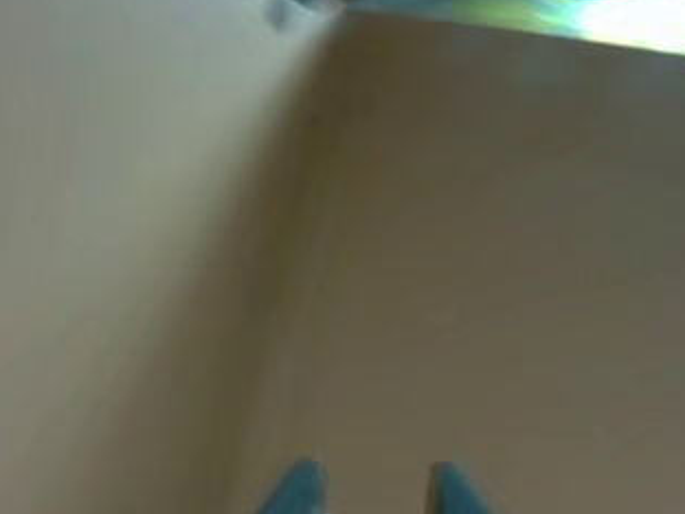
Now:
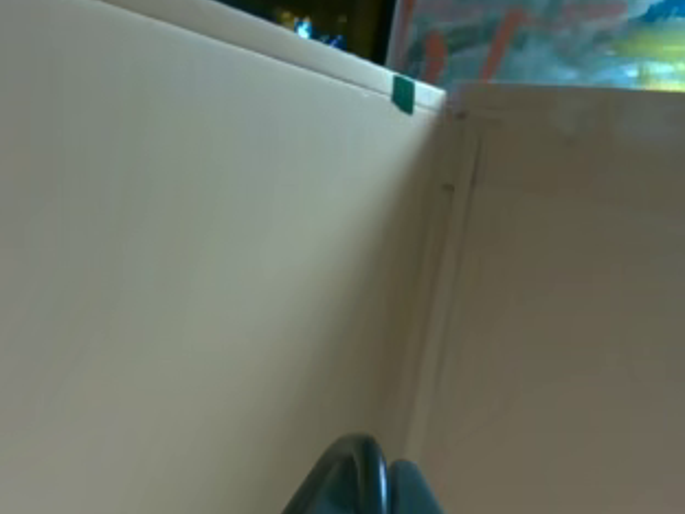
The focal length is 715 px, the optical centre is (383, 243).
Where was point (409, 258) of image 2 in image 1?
[278, 193]
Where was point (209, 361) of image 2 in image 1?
[64, 295]
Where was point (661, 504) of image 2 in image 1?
[531, 442]
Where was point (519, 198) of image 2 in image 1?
[397, 135]
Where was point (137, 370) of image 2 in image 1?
out of view
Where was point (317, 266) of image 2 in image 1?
[187, 193]
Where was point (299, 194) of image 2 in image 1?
[174, 106]
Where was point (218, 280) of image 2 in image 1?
[79, 198]
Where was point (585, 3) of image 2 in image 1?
out of view
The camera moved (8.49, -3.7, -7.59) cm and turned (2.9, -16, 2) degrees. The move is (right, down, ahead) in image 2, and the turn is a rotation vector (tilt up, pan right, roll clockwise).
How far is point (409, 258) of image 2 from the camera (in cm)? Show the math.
Same point in image 1: (278, 193)
Lens distortion: small
With the camera's turn undone = (278, 193) rotated by (-2.9, 16, -2) degrees = (478, 230)
Parallax in x = 478 - 409 = 69 px
Pixels from centre = 478 - 383 = 95 px
Depth = (focal length × move right - pixels from centre × move ahead) / parallax = (715 × 8.49 - 95 × (-7.59)) / 69 = (6070.35 - (-721.05)) / 69 = 6791.4 / 69 = 98.4 cm
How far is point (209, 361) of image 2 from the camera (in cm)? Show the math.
Same point in image 1: (64, 295)
Lens distortion: small
With the camera's turn undone = (64, 295) rotated by (-2.9, 16, -2) degrees = (283, 333)
Parallax in x = 283 - 209 = 74 px
Pixels from centre = 283 - 383 = -100 px
Depth = (focal length × move right - pixels from centre × move ahead) / parallax = (715 × 8.49 - (-100) × (-7.59)) / 74 = (6070.35 - 759) / 74 = 5311.35 / 74 = 71.8 cm
